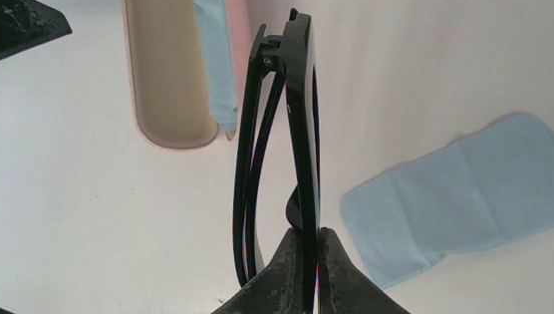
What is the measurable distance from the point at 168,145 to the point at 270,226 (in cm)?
9.0

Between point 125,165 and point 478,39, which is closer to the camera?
point 478,39

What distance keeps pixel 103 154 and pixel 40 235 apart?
0.10 meters

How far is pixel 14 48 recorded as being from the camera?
24.8 cm

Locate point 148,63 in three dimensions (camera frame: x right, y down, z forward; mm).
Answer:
(-87, -64, 307)

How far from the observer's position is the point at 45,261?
391 millimetres

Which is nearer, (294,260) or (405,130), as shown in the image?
(294,260)

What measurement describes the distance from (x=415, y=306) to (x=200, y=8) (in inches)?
10.32

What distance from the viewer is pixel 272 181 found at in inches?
12.12

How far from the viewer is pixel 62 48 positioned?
0.41 m

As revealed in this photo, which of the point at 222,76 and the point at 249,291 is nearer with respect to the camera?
the point at 249,291

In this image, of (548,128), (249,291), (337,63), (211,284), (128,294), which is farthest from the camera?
(128,294)

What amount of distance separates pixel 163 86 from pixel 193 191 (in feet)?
0.27

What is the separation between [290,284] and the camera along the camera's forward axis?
0.09 meters

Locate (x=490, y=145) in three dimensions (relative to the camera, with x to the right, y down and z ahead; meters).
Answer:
(0.130, -0.008, 0.249)

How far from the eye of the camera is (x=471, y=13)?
0.866 ft

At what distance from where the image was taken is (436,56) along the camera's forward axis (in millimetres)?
270

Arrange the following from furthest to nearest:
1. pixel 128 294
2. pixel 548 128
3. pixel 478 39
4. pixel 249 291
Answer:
pixel 128 294 → pixel 478 39 → pixel 548 128 → pixel 249 291

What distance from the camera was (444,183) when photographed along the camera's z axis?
0.26m

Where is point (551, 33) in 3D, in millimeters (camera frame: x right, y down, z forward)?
(163, -74, 244)

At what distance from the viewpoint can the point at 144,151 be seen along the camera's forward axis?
0.36 metres

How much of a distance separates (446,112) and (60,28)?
0.24m

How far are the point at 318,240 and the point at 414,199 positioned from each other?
159 millimetres
